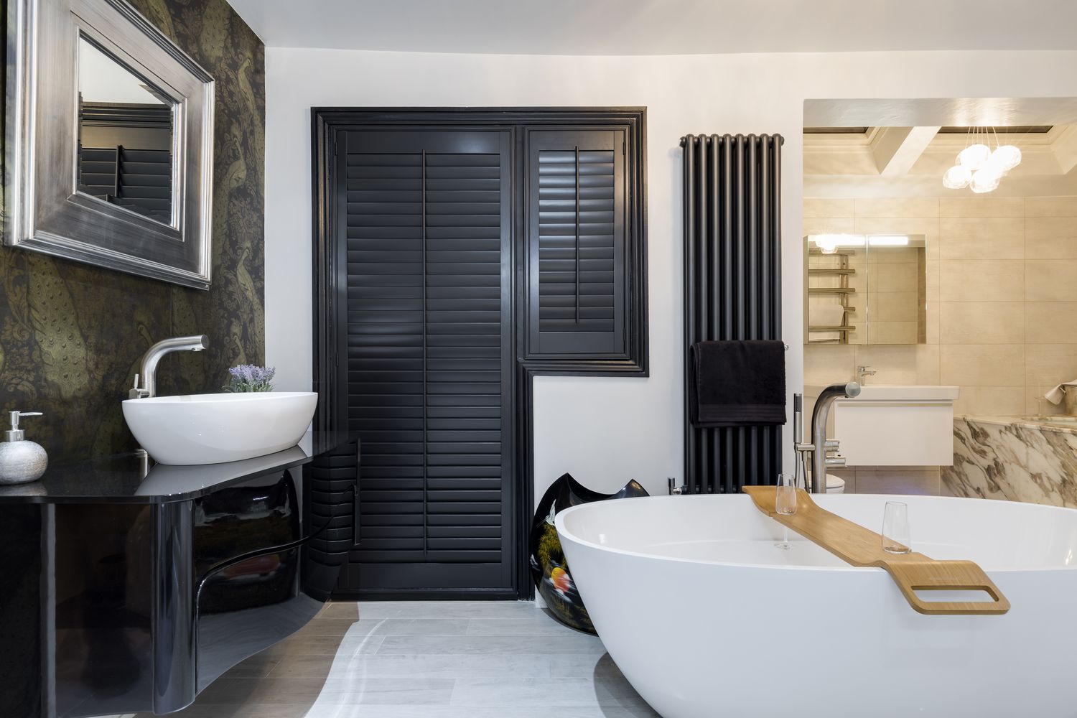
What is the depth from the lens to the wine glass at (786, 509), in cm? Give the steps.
Opposite edges: (785, 473), (785, 548)
True span across the line of sight ≈ 25.8 cm
Span in the image = 548 - 473 = 75 px
Focal length ≈ 610 px
Depth = focal length × true span / span in the image = 610 × 25.8 / 75 = 209.8 cm
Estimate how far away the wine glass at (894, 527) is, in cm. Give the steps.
Opposite edges: (894, 501), (897, 553)
True span across the line of sight ≈ 14.3 cm
Span in the image = √((897 - 894)² + (553 - 501)²) = 52 px
Depth = focal length × true span / span in the image = 610 × 14.3 / 52 = 167.8 cm
